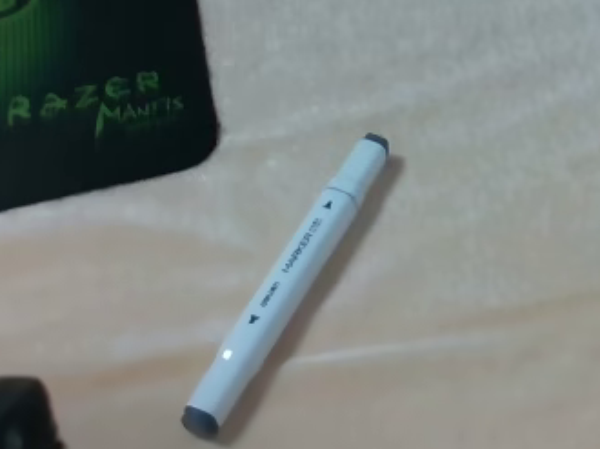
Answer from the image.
Q1. Planning a pinch grasp on the pen: how wide is it?
A: 0.017 meters B: 0.031 meters
A1. A: 0.017 meters

